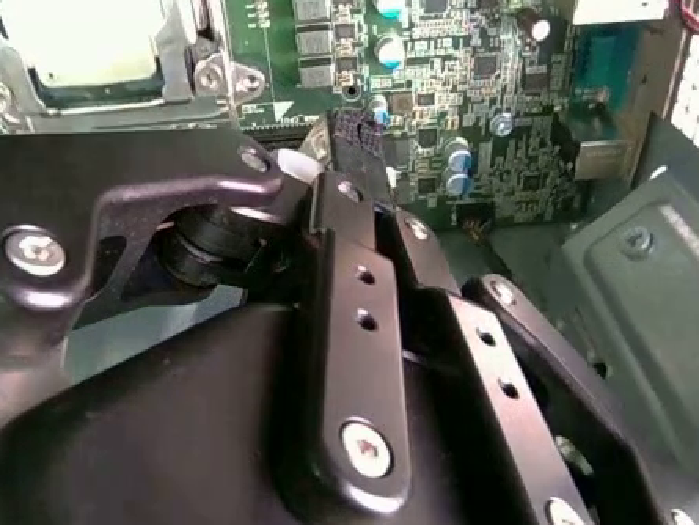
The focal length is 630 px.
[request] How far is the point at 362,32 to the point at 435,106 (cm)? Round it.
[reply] Roughly 4 centimeters
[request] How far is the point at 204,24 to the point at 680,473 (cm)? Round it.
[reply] Roughly 16 centimeters
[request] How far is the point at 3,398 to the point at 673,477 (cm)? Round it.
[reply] Roughly 10 centimeters
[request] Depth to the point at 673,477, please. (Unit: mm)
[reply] Roughly 105 millimeters
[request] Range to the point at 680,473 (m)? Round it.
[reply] Roughly 0.11 meters
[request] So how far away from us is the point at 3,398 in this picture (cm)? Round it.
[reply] Roughly 7 centimeters
